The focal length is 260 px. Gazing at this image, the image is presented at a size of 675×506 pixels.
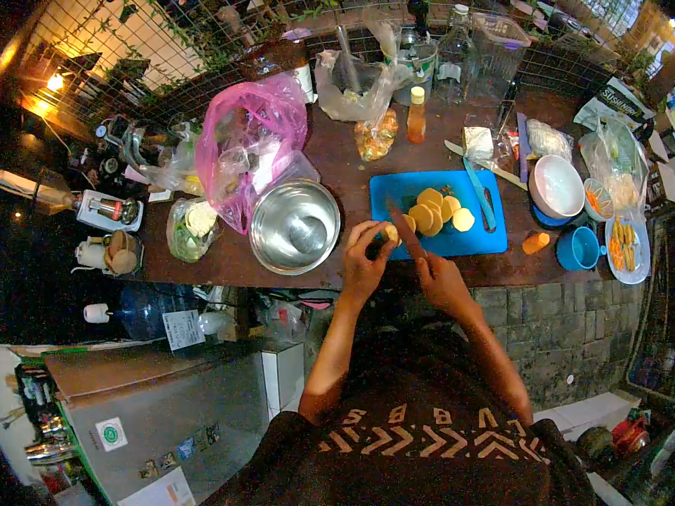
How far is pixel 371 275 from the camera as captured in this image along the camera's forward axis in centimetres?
46.0

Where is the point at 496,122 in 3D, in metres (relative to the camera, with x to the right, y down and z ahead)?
(0.402, -0.342, 0.515)

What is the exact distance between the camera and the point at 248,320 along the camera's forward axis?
1159 millimetres

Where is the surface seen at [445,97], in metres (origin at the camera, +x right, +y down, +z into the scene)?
(0.270, -0.402, 0.534)

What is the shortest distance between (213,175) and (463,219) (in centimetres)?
57.7

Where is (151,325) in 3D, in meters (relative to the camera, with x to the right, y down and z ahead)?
(-0.749, 0.280, 0.812)

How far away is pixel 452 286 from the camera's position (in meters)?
0.414

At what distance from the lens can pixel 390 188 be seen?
0.549 metres

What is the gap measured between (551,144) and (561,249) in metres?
0.265

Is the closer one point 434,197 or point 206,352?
point 434,197

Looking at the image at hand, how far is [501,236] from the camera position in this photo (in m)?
0.484

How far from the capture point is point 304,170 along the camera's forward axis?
0.608m

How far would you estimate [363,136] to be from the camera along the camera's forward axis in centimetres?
55.2

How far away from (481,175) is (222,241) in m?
1.027

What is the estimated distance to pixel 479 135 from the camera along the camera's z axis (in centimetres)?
47.8

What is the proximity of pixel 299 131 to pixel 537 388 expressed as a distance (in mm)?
1949

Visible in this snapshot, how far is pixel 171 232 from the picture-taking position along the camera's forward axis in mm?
623

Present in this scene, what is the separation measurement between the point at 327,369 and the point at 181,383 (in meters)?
0.746

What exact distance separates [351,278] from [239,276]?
2.579 feet
